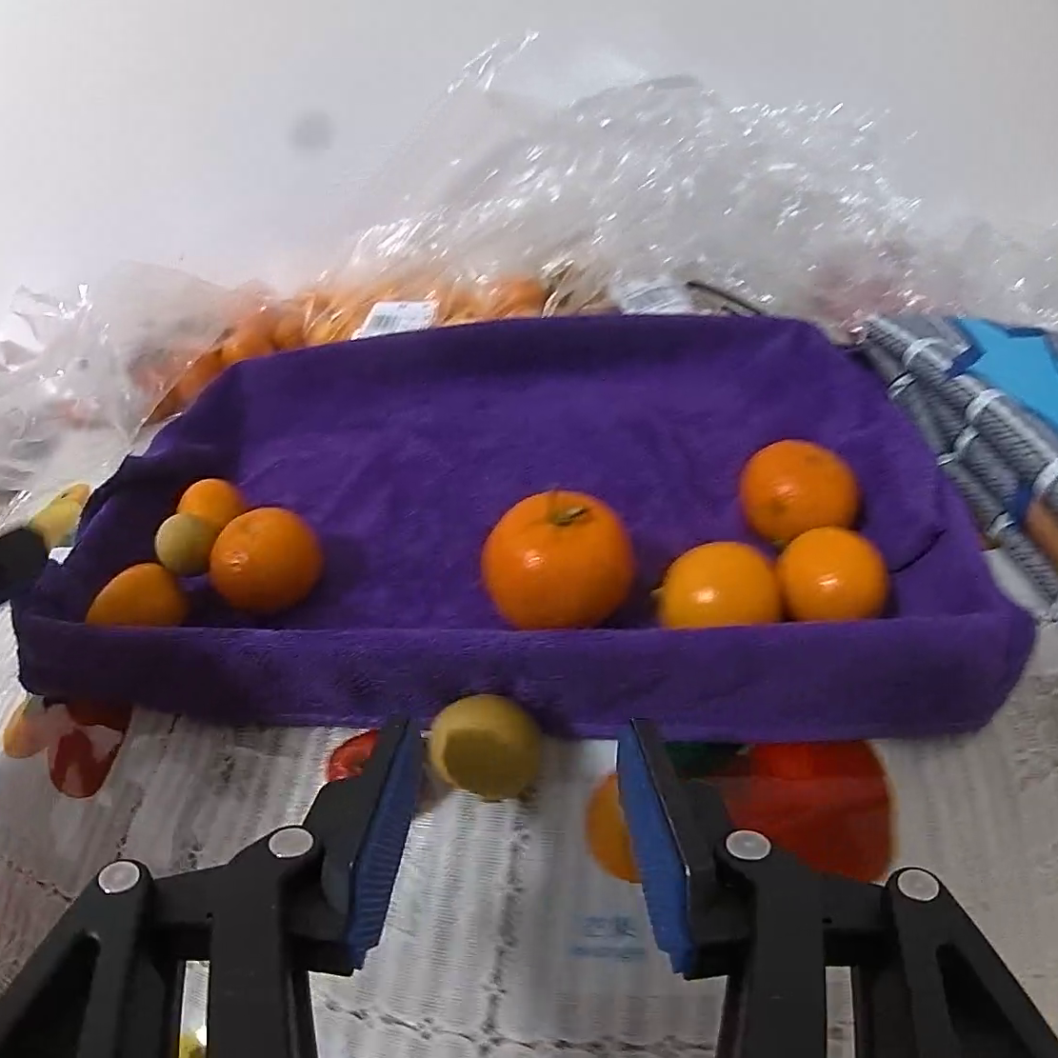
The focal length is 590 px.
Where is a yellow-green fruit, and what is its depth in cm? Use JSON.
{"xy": [487, 747], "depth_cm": 13.4}
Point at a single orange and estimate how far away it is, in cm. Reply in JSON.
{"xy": [558, 561], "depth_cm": 15.5}
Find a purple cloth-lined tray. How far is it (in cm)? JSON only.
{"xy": [509, 680], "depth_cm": 14.0}
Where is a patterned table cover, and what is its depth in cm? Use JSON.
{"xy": [509, 985], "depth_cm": 11.1}
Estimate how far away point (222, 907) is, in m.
0.06
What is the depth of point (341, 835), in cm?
7.9
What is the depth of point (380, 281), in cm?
35.9
